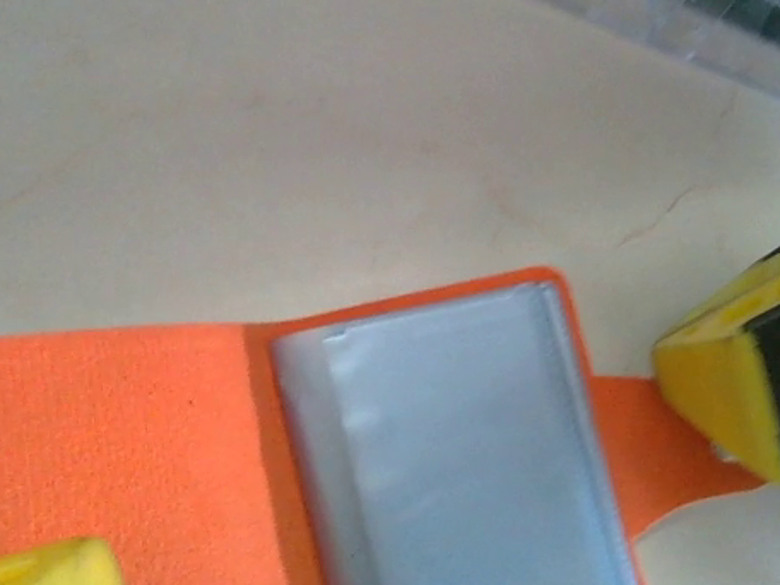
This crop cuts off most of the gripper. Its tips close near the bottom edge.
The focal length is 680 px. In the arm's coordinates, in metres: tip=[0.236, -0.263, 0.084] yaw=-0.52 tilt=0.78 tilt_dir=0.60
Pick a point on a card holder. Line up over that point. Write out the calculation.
Card holder: pixel (101, 442)
Going straight down, the gripper lands at: (355, 541)
Gap right in the picture ≈ -0.052 m
Gap up in the picture ≈ 0.021 m
Picture right, in the arm's axes = (cos(yaw), sin(yaw)) = (cos(-0.52), sin(-0.52)) = (0.868, -0.497)
Picture up, in the arm's axes = (-sin(yaw), cos(yaw)) = (0.497, 0.868)
Move = gap right × picture right + gap up × picture up = -0.052 × (0.868, -0.497) + 0.021 × (0.497, 0.868) = (-0.035, 0.044) m
Goal = tip + move = (0.236, -0.263) + (-0.035, 0.044) = (0.201, -0.219) m
Distance to move = √((-0.035)² + 0.044²) = 0.056 m
Already lined up (within 0.02 m)? 0.056 ≥ 0.02, so no
